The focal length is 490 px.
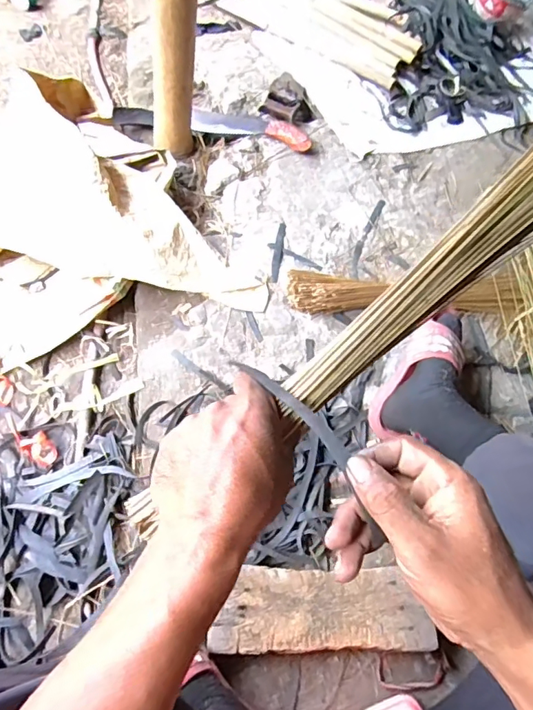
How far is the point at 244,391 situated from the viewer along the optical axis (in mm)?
355

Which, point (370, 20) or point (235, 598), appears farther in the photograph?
point (370, 20)

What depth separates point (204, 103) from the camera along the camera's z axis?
1.16 metres

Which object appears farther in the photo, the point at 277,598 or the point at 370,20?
the point at 370,20

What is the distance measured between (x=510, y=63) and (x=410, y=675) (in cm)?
144.6

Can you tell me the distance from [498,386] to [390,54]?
2.786 ft

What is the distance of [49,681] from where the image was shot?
0.872 feet

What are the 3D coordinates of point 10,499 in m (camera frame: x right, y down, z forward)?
(-0.416, 0.235, 0.801)

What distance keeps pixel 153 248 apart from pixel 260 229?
226mm

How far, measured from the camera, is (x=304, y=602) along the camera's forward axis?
0.68m

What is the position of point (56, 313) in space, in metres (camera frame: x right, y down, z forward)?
(-0.420, -0.083, 0.982)

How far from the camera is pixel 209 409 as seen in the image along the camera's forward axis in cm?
34.5

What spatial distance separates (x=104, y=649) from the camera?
10.76 inches

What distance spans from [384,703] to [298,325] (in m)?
0.58

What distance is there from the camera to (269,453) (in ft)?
1.08

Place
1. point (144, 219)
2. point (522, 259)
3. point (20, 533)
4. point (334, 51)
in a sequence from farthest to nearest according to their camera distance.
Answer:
point (334, 51), point (522, 259), point (144, 219), point (20, 533)

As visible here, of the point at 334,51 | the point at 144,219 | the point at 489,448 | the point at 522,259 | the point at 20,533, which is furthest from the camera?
the point at 334,51

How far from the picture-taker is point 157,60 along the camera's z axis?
0.90 m

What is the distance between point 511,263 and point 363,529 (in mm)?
864

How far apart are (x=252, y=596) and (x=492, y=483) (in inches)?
14.02

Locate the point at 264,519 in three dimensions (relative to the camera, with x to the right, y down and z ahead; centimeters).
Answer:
(-0.1, 10.7, 32.1)

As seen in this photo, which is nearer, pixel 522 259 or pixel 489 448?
pixel 489 448

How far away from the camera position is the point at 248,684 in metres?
0.65
